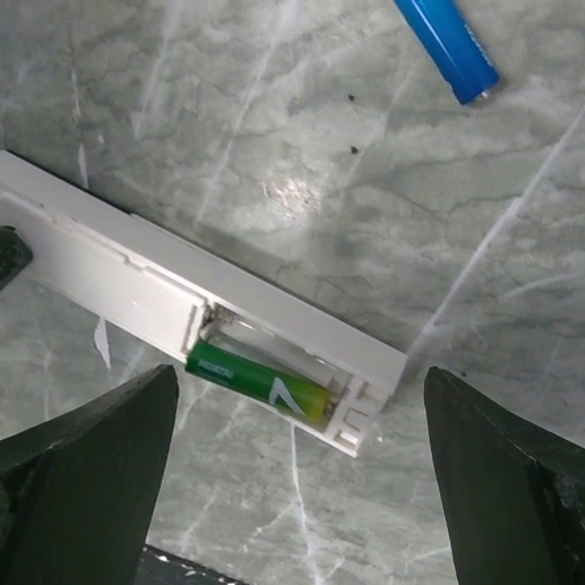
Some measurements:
quick check: the green battery located at (279, 389) or the blue battery located at (438, 23) closer to cam?
The blue battery
Is the width of the green battery located at (279, 389) above 0.96 inches? Return a boolean.
False
Can u tell how long the green battery located at (279, 389) is
(in inches)
1.7 inches
How far would I have to move to get from the blue battery located at (438, 23) to the green battery located at (279, 389) in a straight line? (in inches)
4.0 inches
